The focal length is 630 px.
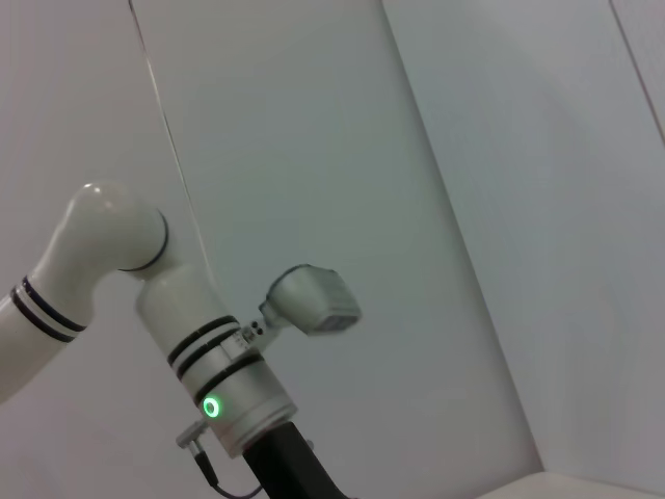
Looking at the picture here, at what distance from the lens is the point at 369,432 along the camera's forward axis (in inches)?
34.21

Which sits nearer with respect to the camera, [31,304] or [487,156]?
[31,304]

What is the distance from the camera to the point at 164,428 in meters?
0.787

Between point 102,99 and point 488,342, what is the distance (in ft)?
2.080

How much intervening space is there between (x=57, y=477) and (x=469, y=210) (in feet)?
2.062

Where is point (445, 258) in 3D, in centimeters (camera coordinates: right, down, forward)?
(15.9, 1.1, 94.4)

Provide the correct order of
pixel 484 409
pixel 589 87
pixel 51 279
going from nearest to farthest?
pixel 51 279, pixel 589 87, pixel 484 409

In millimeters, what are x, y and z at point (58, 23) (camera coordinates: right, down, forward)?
(-352, -286, 797)

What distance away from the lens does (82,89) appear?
0.809m

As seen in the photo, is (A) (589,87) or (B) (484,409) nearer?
(A) (589,87)

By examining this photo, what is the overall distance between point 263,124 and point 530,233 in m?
0.390

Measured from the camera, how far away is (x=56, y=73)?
799mm

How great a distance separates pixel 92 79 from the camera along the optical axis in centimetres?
81.3

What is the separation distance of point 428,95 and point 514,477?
0.570 m

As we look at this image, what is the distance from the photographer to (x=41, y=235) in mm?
776

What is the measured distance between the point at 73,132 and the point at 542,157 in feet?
1.902

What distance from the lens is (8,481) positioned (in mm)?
720

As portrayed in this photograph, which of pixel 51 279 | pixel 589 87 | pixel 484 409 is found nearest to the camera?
pixel 51 279

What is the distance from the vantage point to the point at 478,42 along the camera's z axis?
800mm

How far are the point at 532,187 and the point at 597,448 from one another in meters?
0.326

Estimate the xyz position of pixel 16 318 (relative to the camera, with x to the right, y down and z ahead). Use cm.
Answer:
(-23.5, 4.9, 46.1)

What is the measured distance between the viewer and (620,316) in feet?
2.233

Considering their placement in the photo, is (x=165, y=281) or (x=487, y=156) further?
(x=487, y=156)
